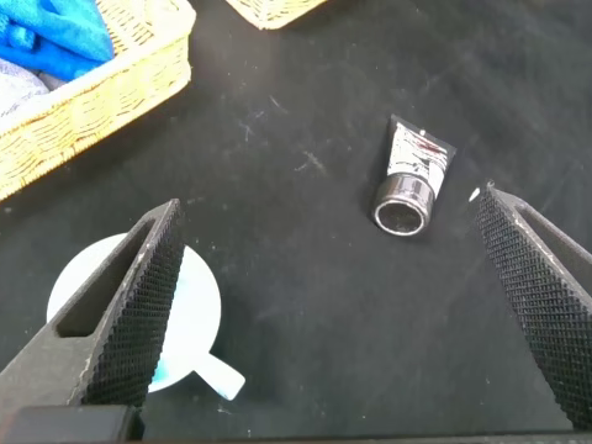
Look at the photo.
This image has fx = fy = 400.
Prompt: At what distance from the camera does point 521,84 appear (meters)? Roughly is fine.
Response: 0.48 meters.

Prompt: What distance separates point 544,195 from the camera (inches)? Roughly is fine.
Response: 17 inches.

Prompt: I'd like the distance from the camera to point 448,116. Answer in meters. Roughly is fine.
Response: 0.43 meters.

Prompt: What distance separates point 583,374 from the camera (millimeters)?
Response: 81 millimeters.

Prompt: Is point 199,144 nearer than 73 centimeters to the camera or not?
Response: Yes.

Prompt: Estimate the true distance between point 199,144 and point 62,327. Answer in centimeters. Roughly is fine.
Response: 28 centimeters.

